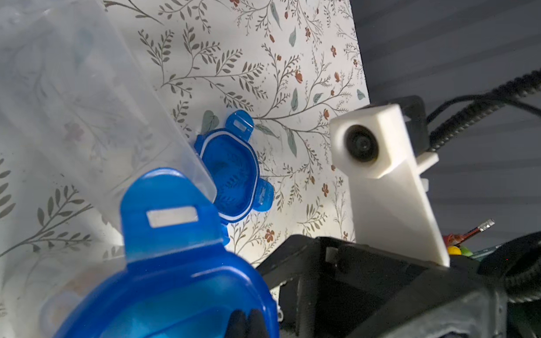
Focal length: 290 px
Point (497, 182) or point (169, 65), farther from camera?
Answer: Looks like point (497, 182).
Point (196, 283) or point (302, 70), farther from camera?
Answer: Looks like point (302, 70).
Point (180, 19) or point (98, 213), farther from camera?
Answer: Looks like point (180, 19).
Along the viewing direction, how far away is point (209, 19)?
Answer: Close to 28.8 cm.
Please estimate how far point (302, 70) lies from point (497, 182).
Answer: I get 38.8 cm.
